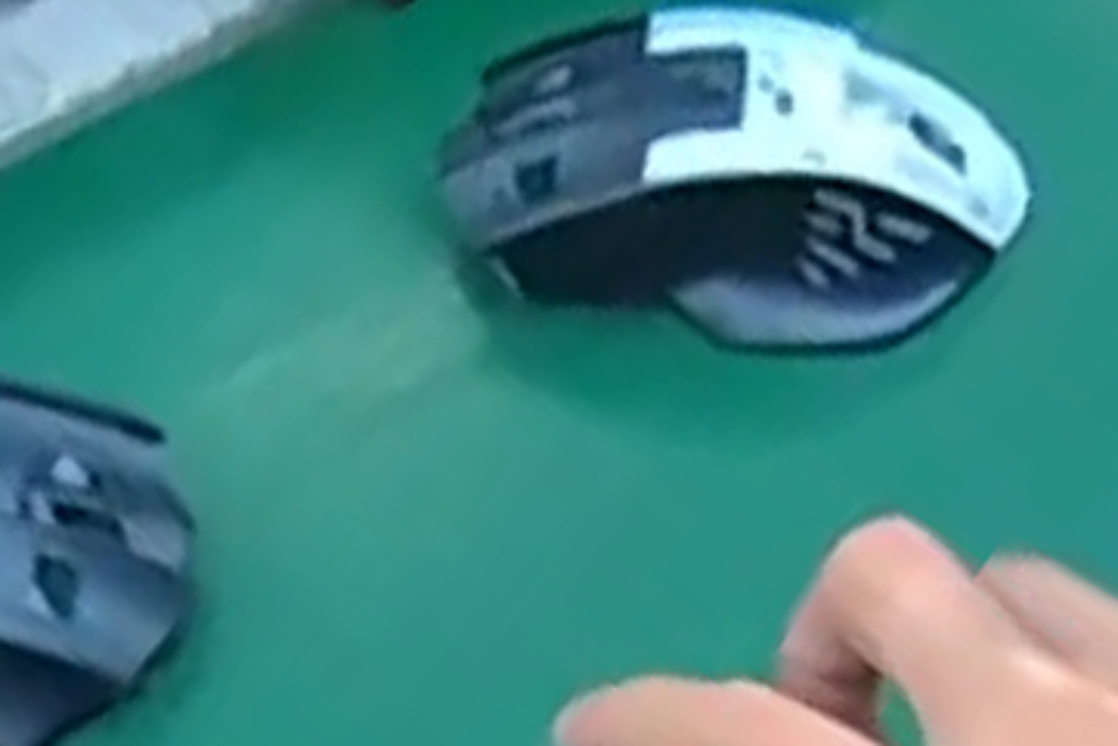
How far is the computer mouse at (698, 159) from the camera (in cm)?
47.6
